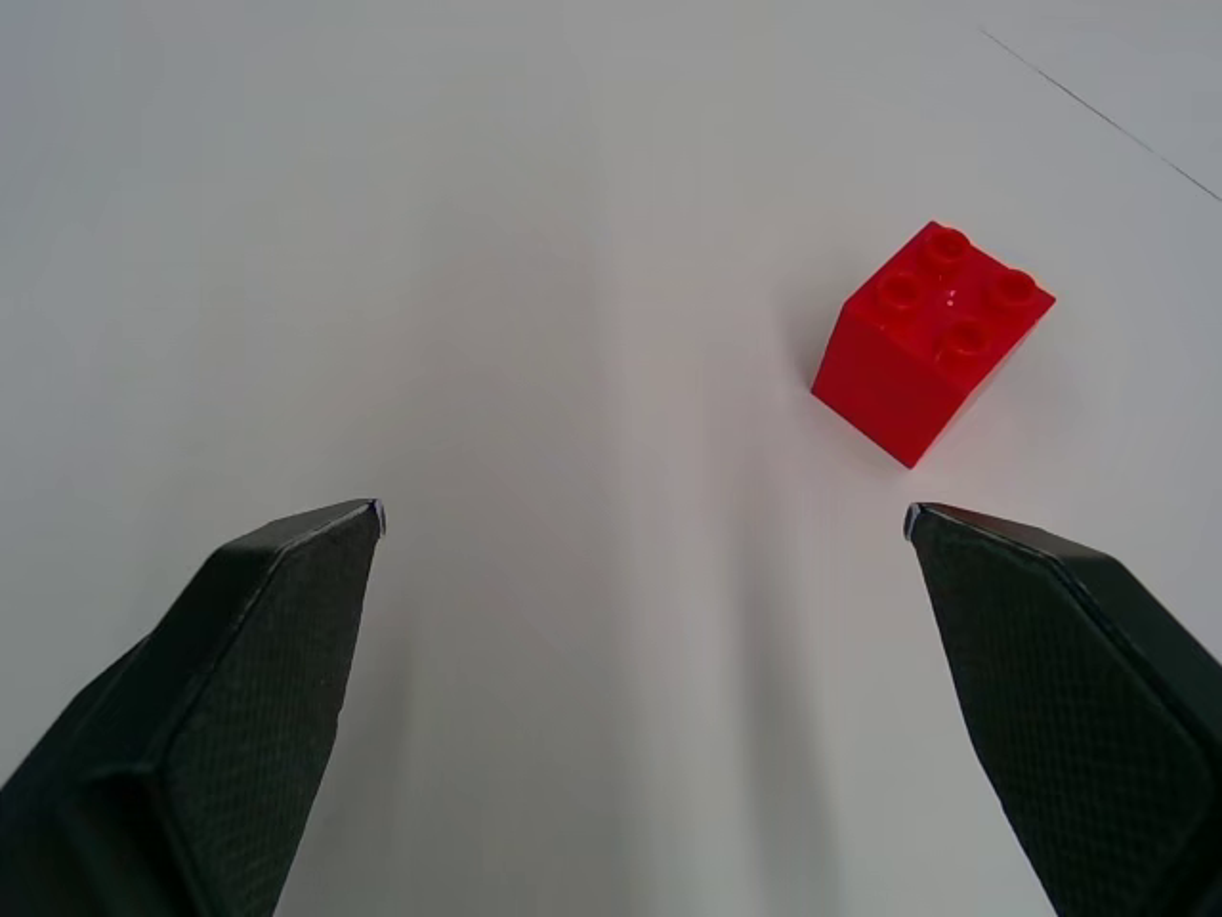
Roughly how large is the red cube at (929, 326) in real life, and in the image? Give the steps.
Actual size ≈ 4.4 cm
Opposite edges: (848, 420), (990, 256)
Apparent size = √((990 − 848)² + (420 − 256)²) = 217 px
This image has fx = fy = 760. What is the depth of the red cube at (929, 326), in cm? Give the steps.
Distance from the camera = focal length × actual size ÷ apparent size = 760 × 4.4 ÷ 217 = 15.4 cm
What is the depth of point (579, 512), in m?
0.170
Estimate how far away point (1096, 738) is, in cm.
6.4
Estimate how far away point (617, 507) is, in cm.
17.0
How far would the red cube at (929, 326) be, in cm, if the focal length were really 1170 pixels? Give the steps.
Distance from the camera = focal length × actual size ÷ apparent size = 1170 × 4.4 ÷ 217 = 23.7 cm
